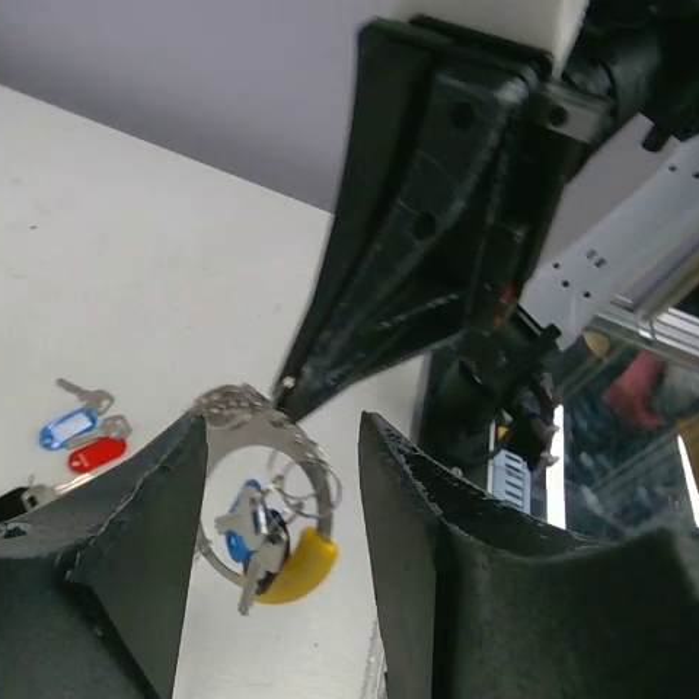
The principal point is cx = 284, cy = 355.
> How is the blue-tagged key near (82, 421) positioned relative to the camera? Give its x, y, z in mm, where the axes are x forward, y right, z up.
(477, -169, -56)
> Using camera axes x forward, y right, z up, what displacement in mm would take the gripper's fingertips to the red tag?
(317, -148, -60)
